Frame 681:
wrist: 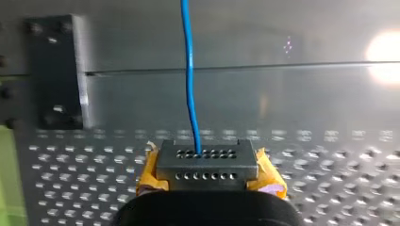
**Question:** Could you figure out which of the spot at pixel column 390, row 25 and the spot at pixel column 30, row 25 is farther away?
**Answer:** The spot at pixel column 30, row 25

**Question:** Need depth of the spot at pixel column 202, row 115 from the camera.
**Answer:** 240 millimeters

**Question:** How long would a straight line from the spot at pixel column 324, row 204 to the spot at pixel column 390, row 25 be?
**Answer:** 145 millimeters

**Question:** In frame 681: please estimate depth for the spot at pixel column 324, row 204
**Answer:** 238 millimeters

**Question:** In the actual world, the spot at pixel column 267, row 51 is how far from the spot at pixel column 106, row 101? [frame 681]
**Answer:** 144 millimeters

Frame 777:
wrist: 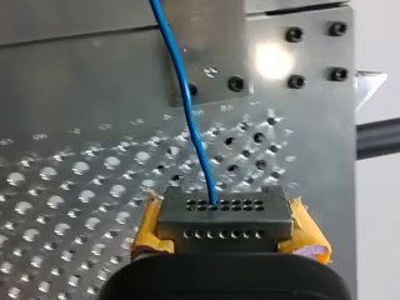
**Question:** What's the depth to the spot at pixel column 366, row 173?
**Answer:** 314 millimeters

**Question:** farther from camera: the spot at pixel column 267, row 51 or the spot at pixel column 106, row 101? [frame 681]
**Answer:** The spot at pixel column 106, row 101

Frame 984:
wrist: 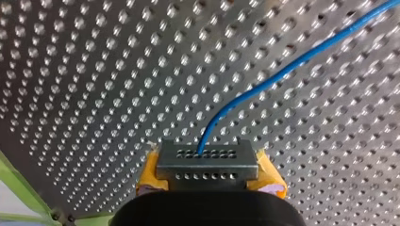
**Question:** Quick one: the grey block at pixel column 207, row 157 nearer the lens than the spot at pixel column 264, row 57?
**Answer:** Yep

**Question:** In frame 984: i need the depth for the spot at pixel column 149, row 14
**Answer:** 213 millimeters

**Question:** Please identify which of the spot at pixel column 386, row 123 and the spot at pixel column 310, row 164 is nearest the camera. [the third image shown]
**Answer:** The spot at pixel column 386, row 123

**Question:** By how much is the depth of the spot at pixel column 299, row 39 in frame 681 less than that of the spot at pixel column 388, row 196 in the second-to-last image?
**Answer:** 111 millimeters

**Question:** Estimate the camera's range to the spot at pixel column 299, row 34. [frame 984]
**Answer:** 202 millimeters

